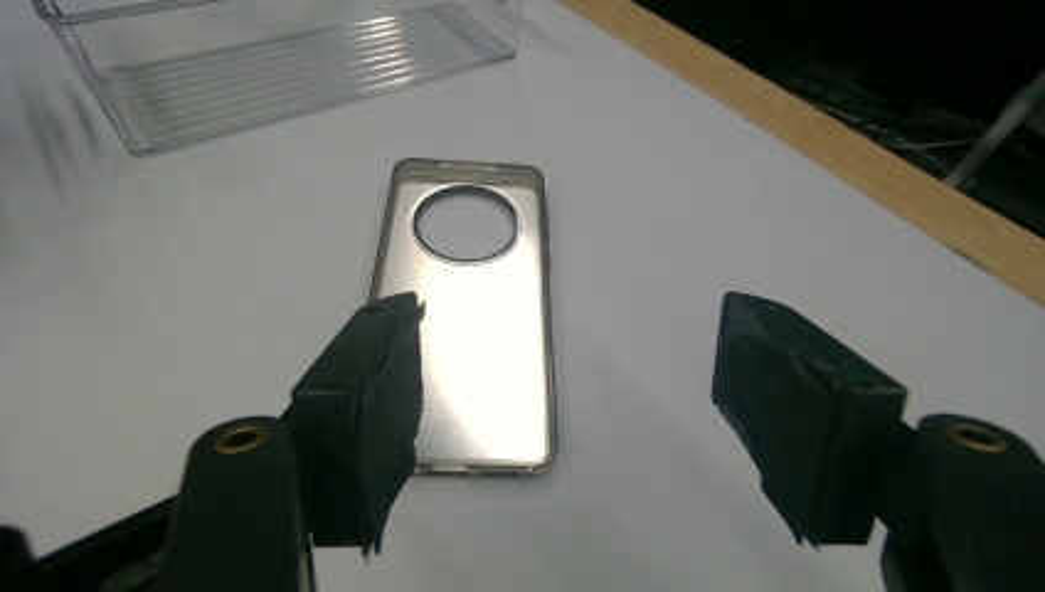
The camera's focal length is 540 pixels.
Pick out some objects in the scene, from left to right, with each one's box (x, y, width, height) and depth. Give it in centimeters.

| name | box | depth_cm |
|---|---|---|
| clear plastic tray | [35, 0, 485, 155] | 32.8 |
| clear phone case | [370, 160, 187, 316] | 23.4 |

